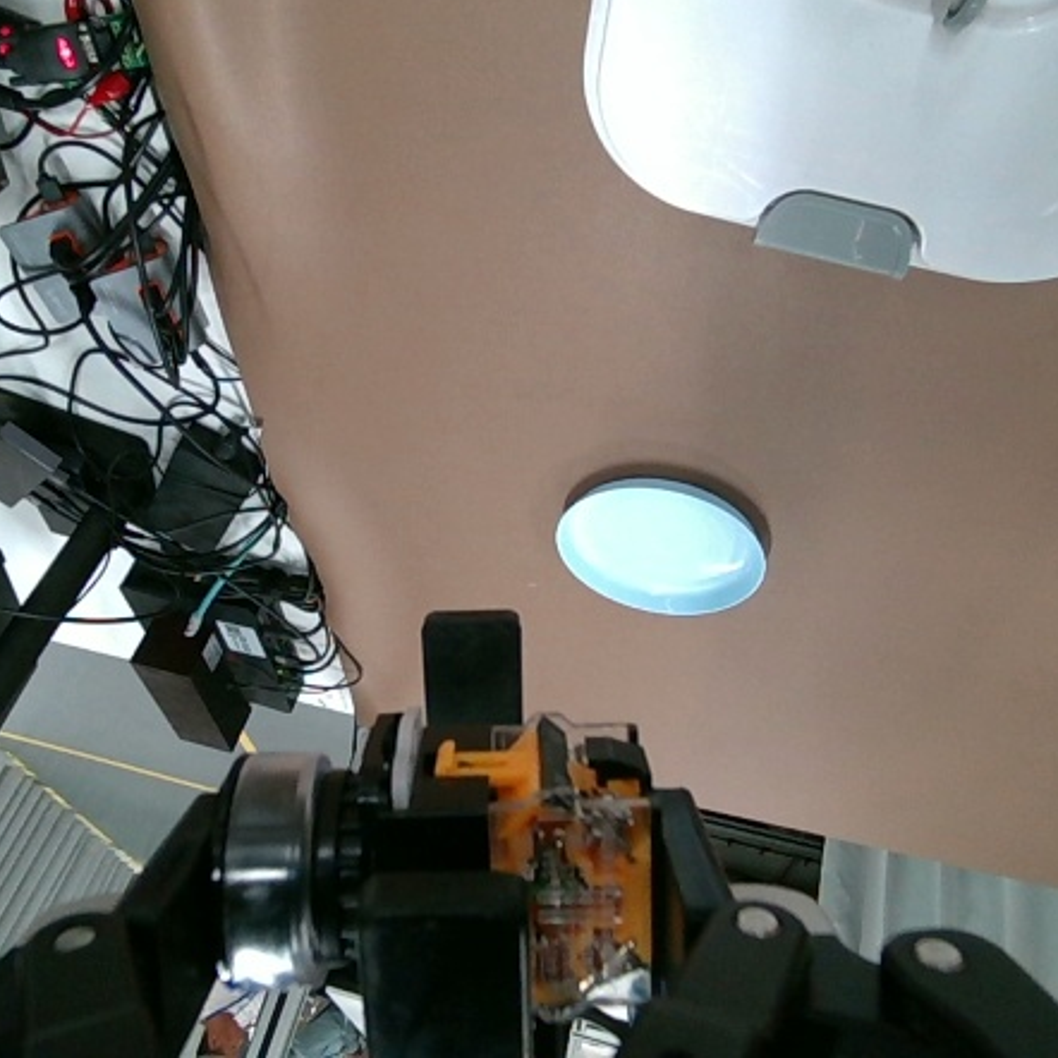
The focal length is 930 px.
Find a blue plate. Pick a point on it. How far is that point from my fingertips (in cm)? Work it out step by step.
Where the fingertips would meet: pixel (442, 824), depth ≈ 16.4 cm
Blue plate: pixel (661, 546), depth ≈ 82.4 cm
Ahead = object depth - fingertip depth = 82.4 - 16.4 = 66.0 cm
Right of the fingertips ≈ 15.1 cm
Down from the fingertips ≈ -0.7 cm
Straight-line distance = √(ahead² + right² + down²) = √(66.0² + 15.1² + (-0.7)²) = 67.7 cm
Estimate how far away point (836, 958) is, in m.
0.110
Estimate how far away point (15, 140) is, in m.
0.669
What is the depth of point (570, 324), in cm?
66.4
